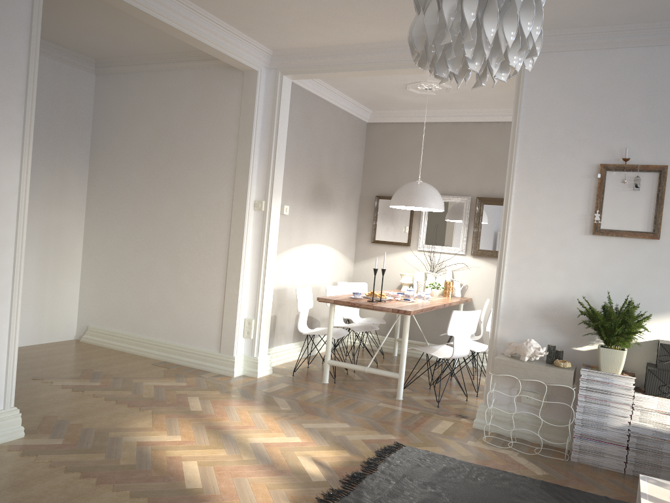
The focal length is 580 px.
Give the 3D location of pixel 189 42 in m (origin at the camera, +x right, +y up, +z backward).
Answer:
(-1.08, 1.62, -4.32)

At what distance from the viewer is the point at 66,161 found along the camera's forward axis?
18.4ft

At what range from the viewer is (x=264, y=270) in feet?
16.5

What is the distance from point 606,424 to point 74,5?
15.2ft

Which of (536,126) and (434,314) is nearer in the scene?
(536,126)

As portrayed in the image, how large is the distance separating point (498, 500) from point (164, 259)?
3632mm

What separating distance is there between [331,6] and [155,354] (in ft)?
11.1

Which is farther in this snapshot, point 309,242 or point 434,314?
point 434,314

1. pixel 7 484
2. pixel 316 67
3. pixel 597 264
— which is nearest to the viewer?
pixel 7 484

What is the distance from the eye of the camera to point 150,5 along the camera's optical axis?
149 inches

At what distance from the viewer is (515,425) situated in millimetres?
4043

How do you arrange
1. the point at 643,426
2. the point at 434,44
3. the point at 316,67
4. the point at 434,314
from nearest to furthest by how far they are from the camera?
1. the point at 434,44
2. the point at 643,426
3. the point at 316,67
4. the point at 434,314

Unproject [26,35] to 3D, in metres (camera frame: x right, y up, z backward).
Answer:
(-1.63, 1.19, -3.07)

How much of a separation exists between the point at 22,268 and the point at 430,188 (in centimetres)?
354

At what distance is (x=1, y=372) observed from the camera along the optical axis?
10.3ft

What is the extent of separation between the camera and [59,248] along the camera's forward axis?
222 inches

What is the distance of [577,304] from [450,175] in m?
2.88

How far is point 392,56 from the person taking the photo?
14.7ft

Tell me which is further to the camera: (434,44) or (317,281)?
(317,281)

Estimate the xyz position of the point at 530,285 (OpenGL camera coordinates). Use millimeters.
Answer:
(1359, -171, -4036)

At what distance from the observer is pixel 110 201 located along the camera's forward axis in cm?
570

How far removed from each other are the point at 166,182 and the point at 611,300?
3851 mm

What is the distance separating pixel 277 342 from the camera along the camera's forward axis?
561cm
